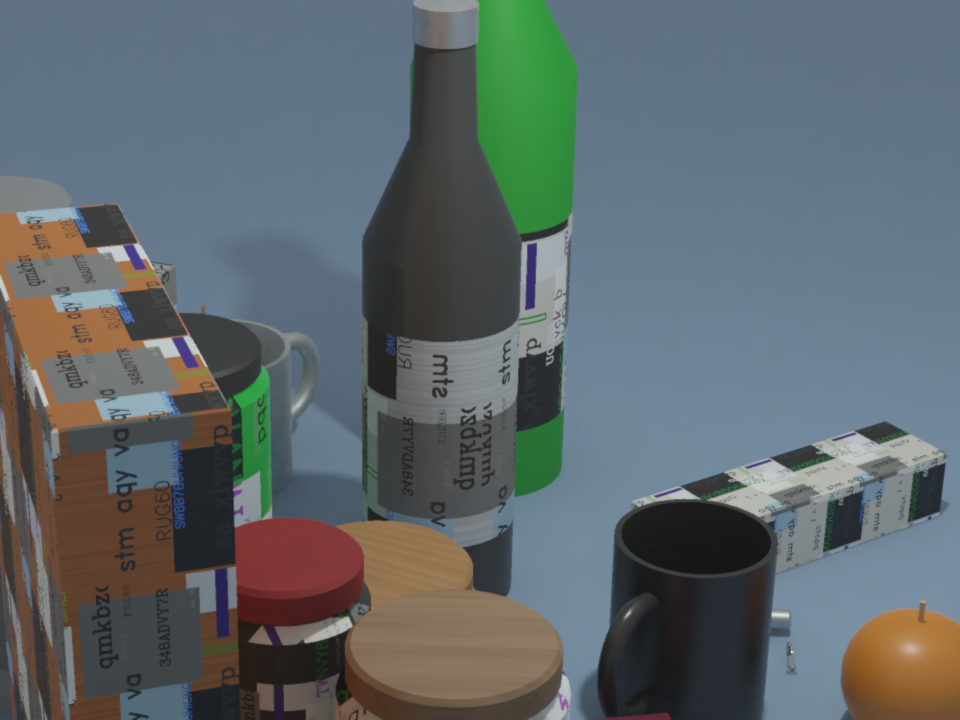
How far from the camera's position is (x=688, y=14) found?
2116mm

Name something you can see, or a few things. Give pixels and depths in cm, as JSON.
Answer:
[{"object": "jar", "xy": [295, 615], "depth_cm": 79.1}, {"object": "mug", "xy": [689, 618], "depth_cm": 93.7}]

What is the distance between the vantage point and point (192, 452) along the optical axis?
0.648m

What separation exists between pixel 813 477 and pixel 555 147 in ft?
0.719

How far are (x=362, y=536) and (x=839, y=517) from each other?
303 mm

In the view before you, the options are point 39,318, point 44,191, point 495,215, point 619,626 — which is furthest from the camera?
point 44,191

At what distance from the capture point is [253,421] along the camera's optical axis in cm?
103.5

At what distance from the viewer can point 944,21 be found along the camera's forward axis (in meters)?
2.112

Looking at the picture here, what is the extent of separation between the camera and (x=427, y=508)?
1038mm

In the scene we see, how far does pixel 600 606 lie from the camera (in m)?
1.079

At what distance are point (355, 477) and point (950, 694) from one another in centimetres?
38.9

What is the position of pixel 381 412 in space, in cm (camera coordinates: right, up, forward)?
(-4.7, -2.5, 103.0)

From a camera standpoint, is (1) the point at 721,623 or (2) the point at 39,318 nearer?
(2) the point at 39,318

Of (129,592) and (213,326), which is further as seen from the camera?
(213,326)

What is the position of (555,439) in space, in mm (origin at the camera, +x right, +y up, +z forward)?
(42, -44, 1192)

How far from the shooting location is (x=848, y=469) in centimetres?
113.7

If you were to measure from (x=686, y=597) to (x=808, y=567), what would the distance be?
0.203 metres

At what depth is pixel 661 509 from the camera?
3.251 ft
